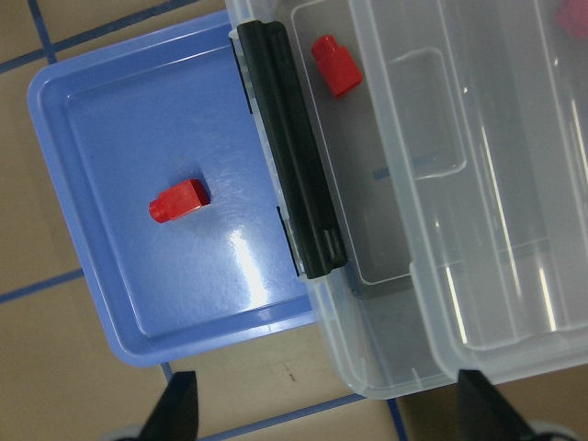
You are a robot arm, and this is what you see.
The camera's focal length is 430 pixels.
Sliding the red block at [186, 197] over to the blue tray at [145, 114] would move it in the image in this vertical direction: up.
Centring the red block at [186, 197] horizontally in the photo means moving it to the right.
